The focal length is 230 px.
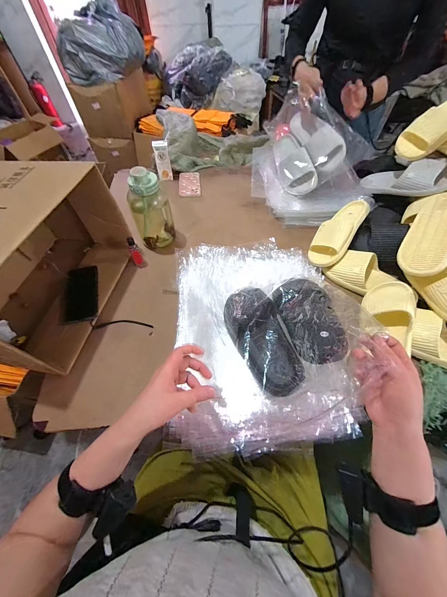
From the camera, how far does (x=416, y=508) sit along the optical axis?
27.9 centimetres

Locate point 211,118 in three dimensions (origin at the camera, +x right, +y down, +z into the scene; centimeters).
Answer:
(-11.4, -169.5, 218.9)

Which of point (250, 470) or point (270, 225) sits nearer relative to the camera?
point (250, 470)

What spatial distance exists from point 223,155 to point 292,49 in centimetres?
48.0

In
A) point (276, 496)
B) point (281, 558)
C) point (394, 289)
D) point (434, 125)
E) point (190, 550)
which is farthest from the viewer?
point (434, 125)

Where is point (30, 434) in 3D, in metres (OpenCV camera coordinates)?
(-0.883, 0.621, 1.066)

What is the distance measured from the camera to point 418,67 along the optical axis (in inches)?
32.03

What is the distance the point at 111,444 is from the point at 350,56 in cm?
132.0

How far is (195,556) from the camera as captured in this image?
0.266 metres

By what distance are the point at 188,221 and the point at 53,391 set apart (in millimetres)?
618

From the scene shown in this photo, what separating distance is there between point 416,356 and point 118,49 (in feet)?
8.529

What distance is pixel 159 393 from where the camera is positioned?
0.329 metres

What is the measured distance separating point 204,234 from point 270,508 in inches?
29.05

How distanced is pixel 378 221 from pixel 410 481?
2.182 ft

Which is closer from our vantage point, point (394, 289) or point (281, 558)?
point (281, 558)

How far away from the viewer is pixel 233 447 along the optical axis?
0.409 m

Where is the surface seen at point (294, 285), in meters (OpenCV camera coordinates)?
(0.147, -0.027, 0.478)

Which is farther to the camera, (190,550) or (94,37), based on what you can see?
(94,37)

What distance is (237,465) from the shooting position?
55.4 cm

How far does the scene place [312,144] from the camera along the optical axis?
833 millimetres

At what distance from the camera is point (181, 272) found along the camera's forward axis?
2.023 feet

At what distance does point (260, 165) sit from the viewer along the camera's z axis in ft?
3.274

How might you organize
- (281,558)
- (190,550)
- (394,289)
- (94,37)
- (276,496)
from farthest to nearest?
1. (94,37)
2. (394,289)
3. (276,496)
4. (281,558)
5. (190,550)
